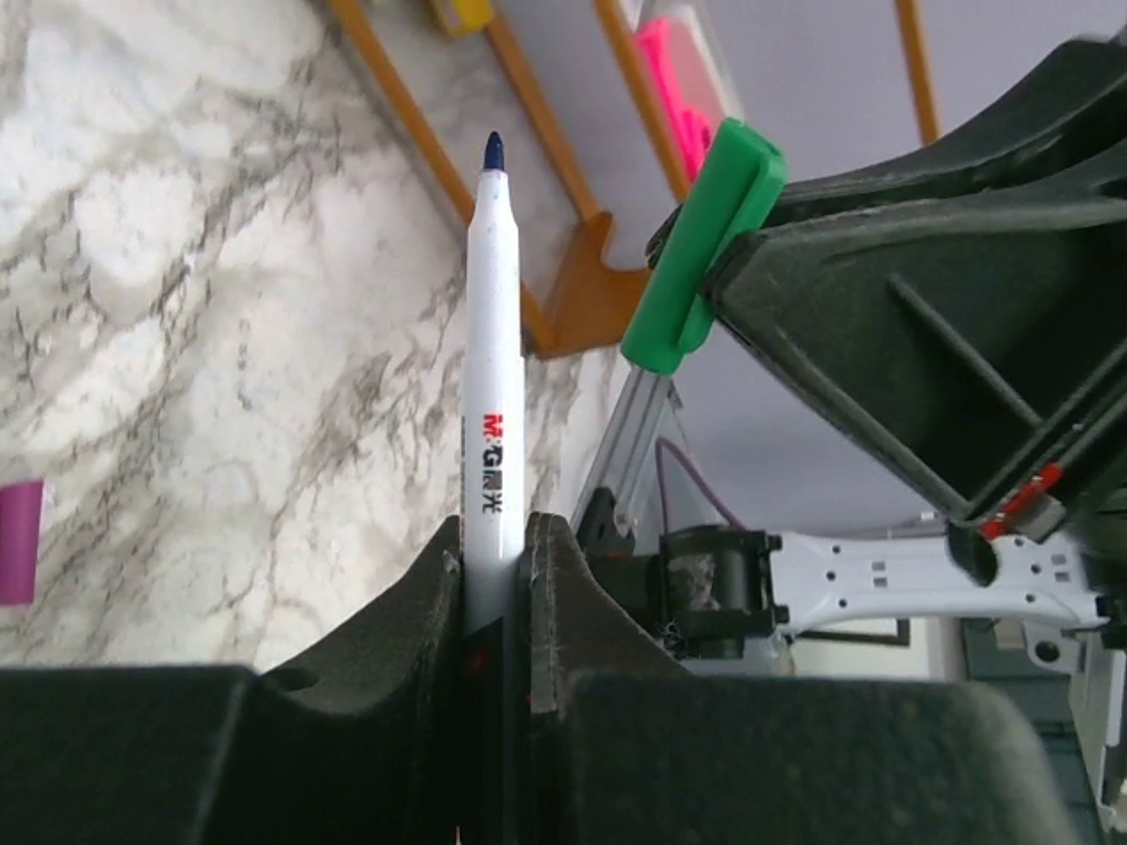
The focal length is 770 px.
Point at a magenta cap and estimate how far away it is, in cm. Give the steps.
Location: (13, 540)
Endpoints: (4, 606), (15, 482)
Size in the image = √((15 - 4)² + (606 - 482)²) = 124 px
Physical size ≈ 4.0 cm
Distance = focal length · physical size / size in the image = 770 · 4.0 / 124 = 24.8 cm
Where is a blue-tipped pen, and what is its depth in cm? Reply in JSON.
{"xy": [494, 355], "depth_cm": 11.9}
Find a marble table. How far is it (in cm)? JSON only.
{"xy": [47, 267], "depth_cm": 28.1}
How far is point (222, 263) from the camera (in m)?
0.351
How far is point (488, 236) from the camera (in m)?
0.125
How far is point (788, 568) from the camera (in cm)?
49.8
